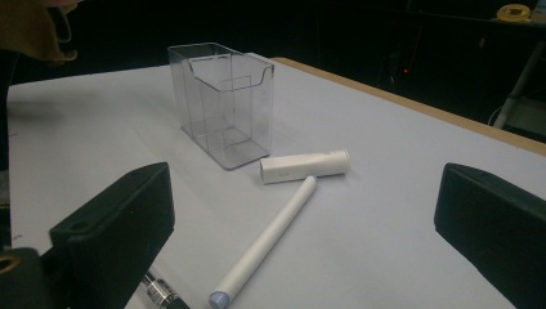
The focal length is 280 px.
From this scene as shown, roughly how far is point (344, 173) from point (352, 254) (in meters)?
0.105

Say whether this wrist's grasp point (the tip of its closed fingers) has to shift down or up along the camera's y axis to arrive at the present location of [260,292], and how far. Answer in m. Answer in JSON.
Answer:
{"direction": "down", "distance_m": 0.080}

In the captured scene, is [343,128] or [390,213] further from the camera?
[343,128]

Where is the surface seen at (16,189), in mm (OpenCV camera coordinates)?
(-233, 31, 252)

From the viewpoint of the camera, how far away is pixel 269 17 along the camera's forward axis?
120.4 cm

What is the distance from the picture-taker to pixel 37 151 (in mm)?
306

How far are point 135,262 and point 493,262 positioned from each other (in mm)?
92

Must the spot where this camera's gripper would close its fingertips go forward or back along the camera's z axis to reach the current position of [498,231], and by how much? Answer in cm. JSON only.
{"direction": "back", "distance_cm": 4.1}

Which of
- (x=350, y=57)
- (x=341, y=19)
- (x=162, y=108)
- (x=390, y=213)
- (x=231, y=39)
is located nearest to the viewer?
(x=390, y=213)

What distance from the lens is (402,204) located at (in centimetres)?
25.9

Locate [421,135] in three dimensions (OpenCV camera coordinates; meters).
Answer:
(0.202, -0.026, 0.376)

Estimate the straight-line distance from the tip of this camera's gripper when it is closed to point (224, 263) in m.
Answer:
0.116

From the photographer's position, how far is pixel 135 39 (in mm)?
820

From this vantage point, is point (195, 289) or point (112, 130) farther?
point (112, 130)

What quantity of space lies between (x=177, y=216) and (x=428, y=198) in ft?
0.760

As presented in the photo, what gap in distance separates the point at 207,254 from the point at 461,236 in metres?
0.165

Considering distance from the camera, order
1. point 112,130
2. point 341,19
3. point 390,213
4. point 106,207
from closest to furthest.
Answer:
point 106,207, point 390,213, point 112,130, point 341,19

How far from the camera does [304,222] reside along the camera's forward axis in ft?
0.768

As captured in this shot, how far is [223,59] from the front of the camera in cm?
31.9

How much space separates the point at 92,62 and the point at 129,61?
10.0 centimetres

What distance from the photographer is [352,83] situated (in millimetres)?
619

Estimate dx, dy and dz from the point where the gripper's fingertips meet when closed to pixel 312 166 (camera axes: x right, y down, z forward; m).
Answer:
(0.030, 0.003, 0.163)

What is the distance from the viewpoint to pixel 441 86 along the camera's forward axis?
1.745 metres

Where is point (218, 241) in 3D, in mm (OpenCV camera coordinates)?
(-41, 66, 213)

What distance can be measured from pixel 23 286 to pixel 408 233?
0.793ft

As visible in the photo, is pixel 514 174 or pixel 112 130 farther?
pixel 112 130

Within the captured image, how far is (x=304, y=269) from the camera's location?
19.5cm
